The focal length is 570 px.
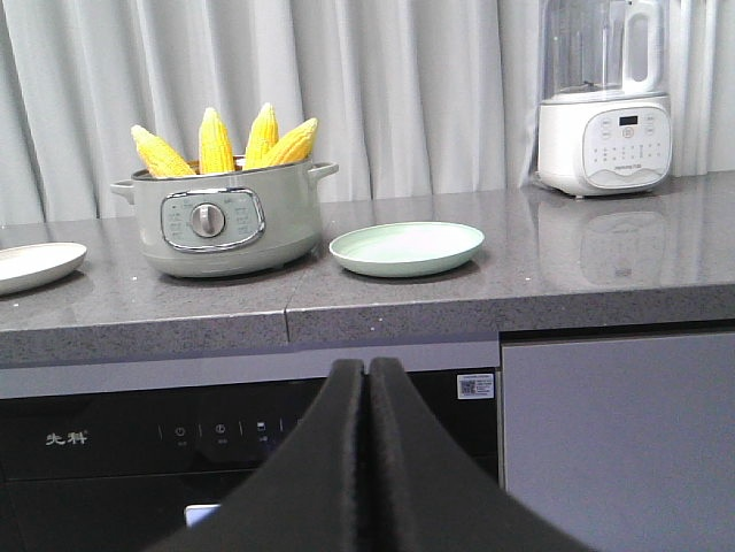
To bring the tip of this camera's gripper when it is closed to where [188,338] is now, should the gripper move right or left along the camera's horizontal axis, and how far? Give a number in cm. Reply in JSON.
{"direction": "left", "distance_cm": 19.2}

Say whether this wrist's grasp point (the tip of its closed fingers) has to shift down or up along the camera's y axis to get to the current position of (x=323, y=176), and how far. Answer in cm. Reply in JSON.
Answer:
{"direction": "up", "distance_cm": 14.0}

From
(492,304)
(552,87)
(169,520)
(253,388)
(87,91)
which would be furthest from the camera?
(87,91)

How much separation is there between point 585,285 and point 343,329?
25.8cm

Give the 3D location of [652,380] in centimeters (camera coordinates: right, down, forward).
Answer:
(30.5, 13.0, 61.7)

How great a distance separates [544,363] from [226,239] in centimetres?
38.7

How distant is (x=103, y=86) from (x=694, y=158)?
1.20 meters

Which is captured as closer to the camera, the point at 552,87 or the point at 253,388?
the point at 253,388

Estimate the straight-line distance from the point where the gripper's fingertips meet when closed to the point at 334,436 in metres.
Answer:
0.04

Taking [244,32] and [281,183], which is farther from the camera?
[244,32]

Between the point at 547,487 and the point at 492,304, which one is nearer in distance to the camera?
the point at 492,304

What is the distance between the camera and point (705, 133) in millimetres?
1135

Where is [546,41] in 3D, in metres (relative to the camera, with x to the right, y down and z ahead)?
(0.336, -0.410, 1.085)

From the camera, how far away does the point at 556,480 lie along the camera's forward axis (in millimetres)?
660

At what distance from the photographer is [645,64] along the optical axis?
97.4 cm

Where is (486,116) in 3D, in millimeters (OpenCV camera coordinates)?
(238, -286, 1153)

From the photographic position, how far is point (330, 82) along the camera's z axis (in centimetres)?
115.7

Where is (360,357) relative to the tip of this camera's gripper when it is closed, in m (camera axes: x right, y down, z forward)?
(-0.009, 0.078, 0.504)

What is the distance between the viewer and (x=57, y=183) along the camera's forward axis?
48.71 inches

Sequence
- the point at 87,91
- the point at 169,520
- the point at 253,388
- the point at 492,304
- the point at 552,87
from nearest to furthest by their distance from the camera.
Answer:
the point at 492,304
the point at 253,388
the point at 169,520
the point at 552,87
the point at 87,91

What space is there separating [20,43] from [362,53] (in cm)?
69.2

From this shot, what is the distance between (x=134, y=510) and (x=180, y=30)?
0.89 metres

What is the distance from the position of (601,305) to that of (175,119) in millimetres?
940

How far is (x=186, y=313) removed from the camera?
0.62m

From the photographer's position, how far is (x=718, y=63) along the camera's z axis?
1.10 metres

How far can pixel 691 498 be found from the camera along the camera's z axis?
65.9 centimetres

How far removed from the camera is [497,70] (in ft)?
3.71
